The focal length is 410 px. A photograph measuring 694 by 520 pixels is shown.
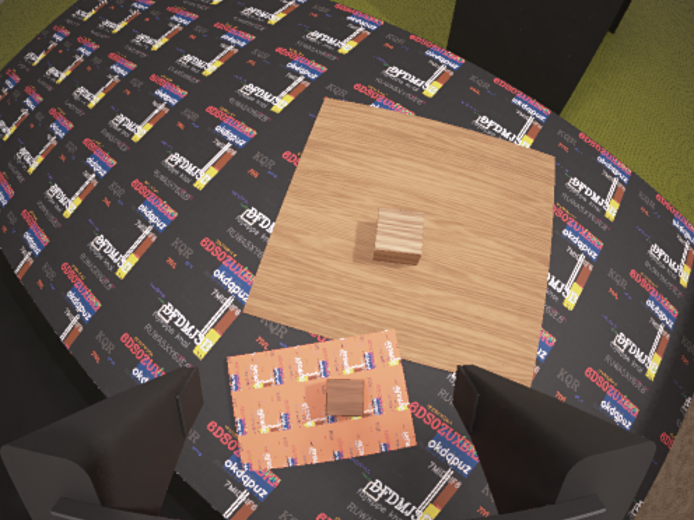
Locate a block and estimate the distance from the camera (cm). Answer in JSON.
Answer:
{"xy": [344, 397], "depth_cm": 40.8}

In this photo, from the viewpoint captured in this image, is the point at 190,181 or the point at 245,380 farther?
the point at 190,181

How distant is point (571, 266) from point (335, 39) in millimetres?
546

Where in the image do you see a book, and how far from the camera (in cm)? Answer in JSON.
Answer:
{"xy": [297, 401], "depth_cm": 44.4}

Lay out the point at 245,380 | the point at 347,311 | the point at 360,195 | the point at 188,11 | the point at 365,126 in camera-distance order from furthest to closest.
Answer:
the point at 188,11 → the point at 365,126 → the point at 360,195 → the point at 347,311 → the point at 245,380

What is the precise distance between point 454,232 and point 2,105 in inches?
40.41

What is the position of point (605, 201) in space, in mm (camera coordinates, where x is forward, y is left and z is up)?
(546, -404, 95)

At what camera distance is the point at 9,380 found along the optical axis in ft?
1.412

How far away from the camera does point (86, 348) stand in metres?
0.478

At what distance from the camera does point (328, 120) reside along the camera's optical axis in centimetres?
59.3

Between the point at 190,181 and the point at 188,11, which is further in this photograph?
the point at 188,11

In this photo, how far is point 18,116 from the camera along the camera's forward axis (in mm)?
652

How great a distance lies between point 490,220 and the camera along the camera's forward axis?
1.745ft

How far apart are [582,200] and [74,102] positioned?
0.932 meters

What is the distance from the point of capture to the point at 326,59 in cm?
64.7

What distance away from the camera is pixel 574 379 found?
1.499 feet

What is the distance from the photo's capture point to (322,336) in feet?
1.579

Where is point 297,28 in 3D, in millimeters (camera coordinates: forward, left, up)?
(682, 87, 439)

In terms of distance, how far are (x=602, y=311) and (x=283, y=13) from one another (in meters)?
0.764
